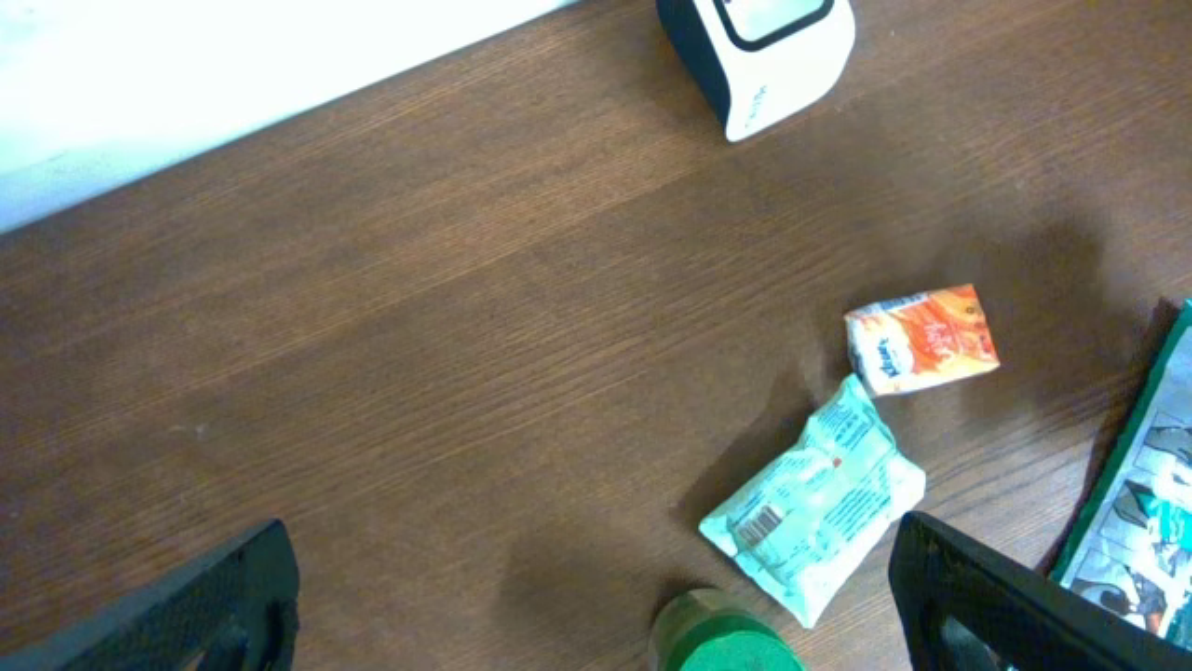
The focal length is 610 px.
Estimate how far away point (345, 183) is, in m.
0.399
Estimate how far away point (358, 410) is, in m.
0.372
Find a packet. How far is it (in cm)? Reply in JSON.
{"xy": [796, 528], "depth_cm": 34.0}
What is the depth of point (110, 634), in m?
0.061
